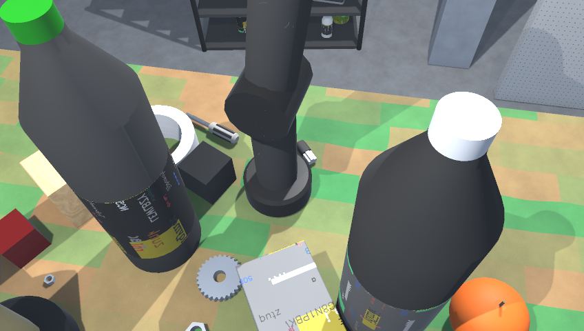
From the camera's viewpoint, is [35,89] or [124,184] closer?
[35,89]

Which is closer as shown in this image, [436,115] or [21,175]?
[436,115]

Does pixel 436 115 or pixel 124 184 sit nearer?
pixel 436 115

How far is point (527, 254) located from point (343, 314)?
23.3 centimetres

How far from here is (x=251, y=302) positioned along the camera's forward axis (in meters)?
0.404

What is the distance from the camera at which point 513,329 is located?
0.395m

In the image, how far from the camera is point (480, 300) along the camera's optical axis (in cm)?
40.7

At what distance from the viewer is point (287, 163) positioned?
1.553ft

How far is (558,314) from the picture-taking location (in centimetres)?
46.0

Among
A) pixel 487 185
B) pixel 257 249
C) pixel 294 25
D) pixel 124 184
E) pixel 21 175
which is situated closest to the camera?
pixel 487 185

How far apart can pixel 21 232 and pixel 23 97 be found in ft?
0.815

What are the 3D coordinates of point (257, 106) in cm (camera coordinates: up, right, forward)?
(5.0, -3.0, 38.0)

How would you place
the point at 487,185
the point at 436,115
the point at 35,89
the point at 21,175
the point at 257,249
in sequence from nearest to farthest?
the point at 436,115 < the point at 487,185 < the point at 35,89 < the point at 257,249 < the point at 21,175

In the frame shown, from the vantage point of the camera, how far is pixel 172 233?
1.461 ft

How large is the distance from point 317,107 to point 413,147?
39.7 cm

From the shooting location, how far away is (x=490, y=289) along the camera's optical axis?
0.412 metres

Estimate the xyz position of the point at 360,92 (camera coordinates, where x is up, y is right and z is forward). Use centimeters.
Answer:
(10.4, 9.8, 64.1)

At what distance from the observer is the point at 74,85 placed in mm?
288

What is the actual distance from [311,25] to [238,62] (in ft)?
1.158

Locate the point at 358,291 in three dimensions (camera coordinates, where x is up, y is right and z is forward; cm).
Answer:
(-9.5, 5.0, 33.6)

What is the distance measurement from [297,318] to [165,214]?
0.504 feet

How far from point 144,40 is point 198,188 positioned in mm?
1518

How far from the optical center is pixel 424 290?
0.915ft
